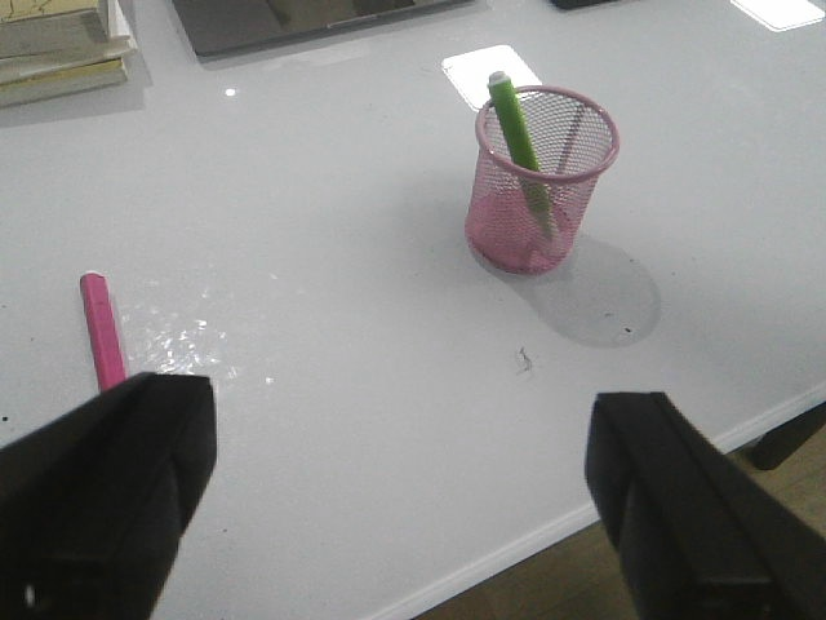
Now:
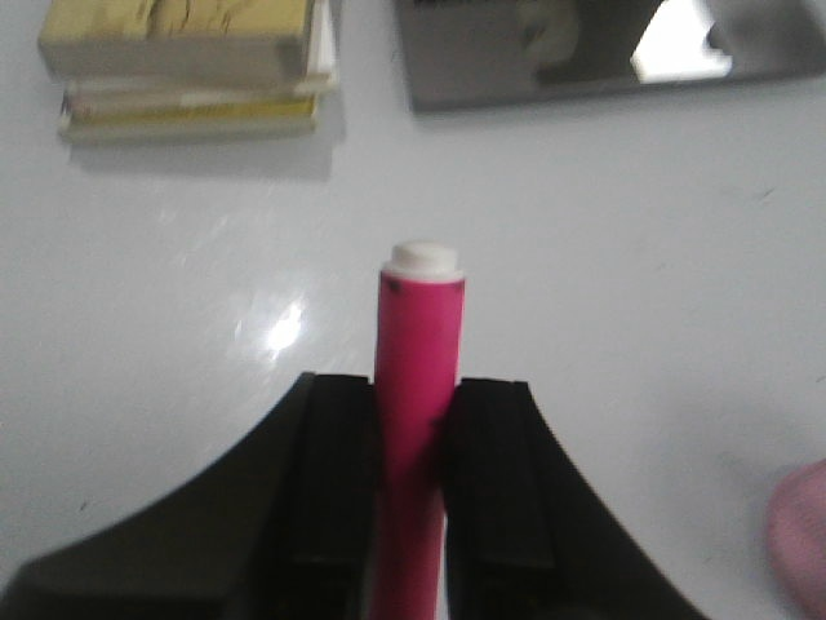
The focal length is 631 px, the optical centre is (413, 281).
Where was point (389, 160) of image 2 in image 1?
[187, 90]
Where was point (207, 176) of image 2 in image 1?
[50, 123]
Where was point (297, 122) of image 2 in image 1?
[112, 74]
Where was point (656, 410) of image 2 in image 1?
[391, 190]
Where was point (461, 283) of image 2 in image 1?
moved
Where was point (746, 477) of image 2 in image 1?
[449, 211]
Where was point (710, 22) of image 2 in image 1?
out of view
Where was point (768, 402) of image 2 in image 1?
[459, 172]
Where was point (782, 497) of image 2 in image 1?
[468, 212]
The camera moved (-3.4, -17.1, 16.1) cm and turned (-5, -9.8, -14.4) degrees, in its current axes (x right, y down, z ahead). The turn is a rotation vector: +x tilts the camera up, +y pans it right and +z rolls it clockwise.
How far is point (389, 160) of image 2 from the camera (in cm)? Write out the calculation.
Match in image 1: (187, 90)
Lens distortion: small
Corrected for the turn = (187, 90) rotated by (5, 9.8, 14.4) degrees = (356, 0)
Parallax in y = 0 − 160 = -160 px
Pixels from centre = 0 − 281 = -281 px
Depth = (focal length × move down − pixels from centre × move ahead) ÷ parallax = (631 × (-17.1) − (-281) × 16.1) ÷ (-160) = (-10790.1 − (-4524.1)) ÷ (-160) = -6266 ÷ (-160) = 39.2 cm
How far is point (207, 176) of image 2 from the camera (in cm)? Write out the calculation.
Match in image 1: (50, 123)
Lens distortion: small
Corrected for the turn = (50, 123) rotated by (5, 9.8, 14.4) degrees = (226, 8)
Parallax in y = 8 − 176 = -168 px
Pixels from centre = 8 − 281 = -273 px
Depth = (focal length × move down − pixels from centre × move ahead) ÷ parallax = (631 × (-17.1) − (-273) × 16.1) ÷ (-168) = (-10790.1 − (-4395.3)) ÷ (-168) = -6394.8 ÷ (-168) = 38.1 cm
